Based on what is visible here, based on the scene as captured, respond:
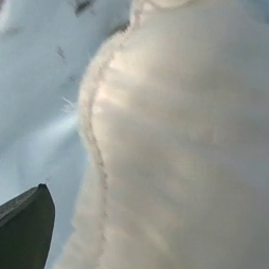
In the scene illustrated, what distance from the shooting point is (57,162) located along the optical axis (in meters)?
0.309

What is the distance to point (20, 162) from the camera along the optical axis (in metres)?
0.305

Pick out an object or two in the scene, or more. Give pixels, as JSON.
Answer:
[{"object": "cream-white pillow", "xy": [195, 208]}]

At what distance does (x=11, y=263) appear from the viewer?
117mm

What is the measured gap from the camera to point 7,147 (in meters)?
0.300

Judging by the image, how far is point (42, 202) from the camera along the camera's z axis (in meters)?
0.141

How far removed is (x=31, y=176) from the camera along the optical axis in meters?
0.308
